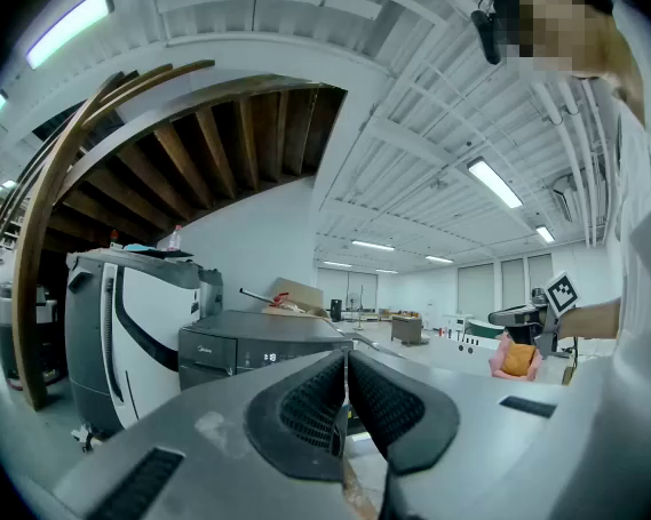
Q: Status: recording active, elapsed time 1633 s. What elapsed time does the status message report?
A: 1633 s.
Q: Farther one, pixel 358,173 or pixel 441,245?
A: Pixel 441,245
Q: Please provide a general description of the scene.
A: The photo shows a wide, distorted view of a large indoor space with white walls and an exposed white ceiling. A wooden structure resembling the underside of a staircase rises on the left above some bulky equipment, while a gripper occupies the foreground. Further back, the room opens into an area with furniture.
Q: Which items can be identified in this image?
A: Visible items include a dark gripper, a wooden staircase-like structure, grey and white equipment, a cardboard box, a pink seat with an orange cushion, a black-and-white marker and ceiling lights.
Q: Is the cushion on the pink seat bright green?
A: No, it is orange.
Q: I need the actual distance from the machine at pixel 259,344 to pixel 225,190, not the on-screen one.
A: About 1.70 m
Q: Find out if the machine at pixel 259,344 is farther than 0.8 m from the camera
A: No
